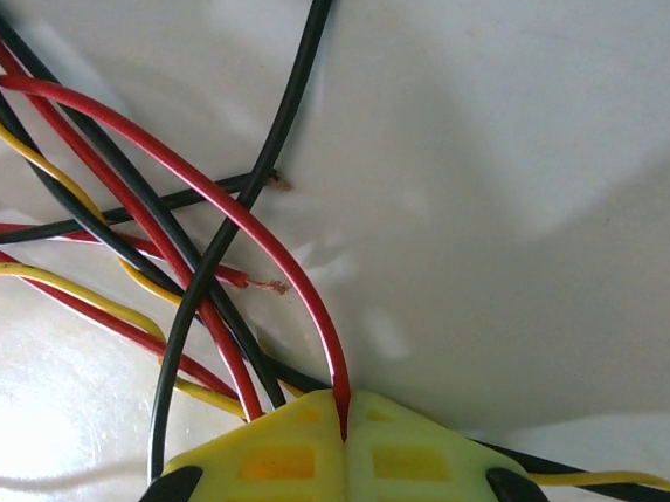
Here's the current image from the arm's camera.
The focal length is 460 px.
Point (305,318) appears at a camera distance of 97 mm.
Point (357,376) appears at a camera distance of 97 mm.
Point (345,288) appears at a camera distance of 93 mm.
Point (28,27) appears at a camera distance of 98 mm.
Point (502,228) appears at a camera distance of 82 mm.
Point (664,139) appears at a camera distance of 72 mm.
